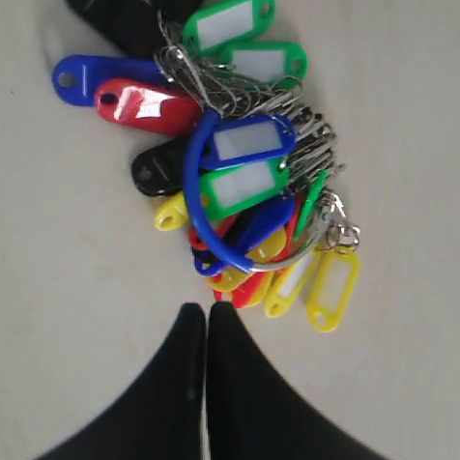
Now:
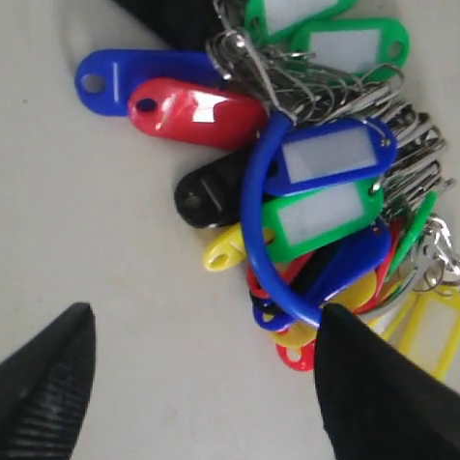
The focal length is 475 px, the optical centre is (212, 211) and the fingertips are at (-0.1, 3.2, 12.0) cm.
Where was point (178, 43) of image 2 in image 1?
[132, 53]
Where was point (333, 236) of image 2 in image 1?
[253, 201]
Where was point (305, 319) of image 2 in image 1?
[235, 265]
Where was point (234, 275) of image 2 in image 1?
[178, 234]
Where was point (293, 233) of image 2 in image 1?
[223, 198]
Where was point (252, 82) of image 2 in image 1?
[189, 85]
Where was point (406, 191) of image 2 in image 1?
[307, 171]
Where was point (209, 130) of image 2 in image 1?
[157, 120]
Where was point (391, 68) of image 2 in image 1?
[293, 79]
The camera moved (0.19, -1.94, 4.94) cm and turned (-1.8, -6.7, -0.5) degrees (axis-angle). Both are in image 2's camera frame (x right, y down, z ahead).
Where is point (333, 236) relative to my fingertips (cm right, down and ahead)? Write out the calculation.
Match in image 1: (253, 201)
Lens distortion: small
Corrected for the turn = (253, 201) rotated by (1.8, 6.7, 0.5) degrees = (310, 186)
Parallax in y = 186 − 236 = -50 px
Pixels from centre = 186 − 211 = -25 px
Depth = (focal length × move down − pixels from centre × move ahead) / parallax = (475 × (-1.94) − (-25) × 4.94) / (-50) = (-921.5 − (-123.5)) / (-50) = -798 / (-50) = 16.0 cm
Right of the camera = (x − centre x) × depth / focal length = (333 − 212) × 16.0 / 475 = 4.1 cm
Down from the camera = (y − centre y) × depth / focal length = (236 − 211) × 16.0 / 475 = 0.8 cm
Offset = (right, down, depth) − fingertips = (4.1, 0.8, 16.0) − (-0.1, 3.2, 12.0) = (4.2, -2.4, 4.0) cm
Between the fingers? no
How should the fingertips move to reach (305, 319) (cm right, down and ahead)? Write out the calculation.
Match in image 1: (235, 265)
Lens distortion: small
Corrected for the turn = (235, 265) rotated by (1.8, 6.7, 0.5) degrees = (291, 251)
Parallax in y = 251 − 319 = -68 px
Pixels from centre = 251 − 211 = 40 px
Depth = (focal length × move down − pixels from centre × move ahead) / parallax = (475 × (-1.94) − 40 × 4.94) / (-68) = (-921.5 − 197.6) / (-68) = -1119.1 / (-68) = 16.5 cm
Right of the camera = (x − centre x) × depth / focal length = (305 − 212) × 16.5 / 475 = 3.2 cm
Down from the camera = (y − centre y) × depth / focal length = (319 − 211) × 16.5 / 475 = 3.8 cm
Offset = (right, down, depth) − fingertips = (3.2, 3.8, 16.5) − (-0.1, 3.2, 12.0) = (3.3, 0.6, 4.5) cm
Between the fingers? no
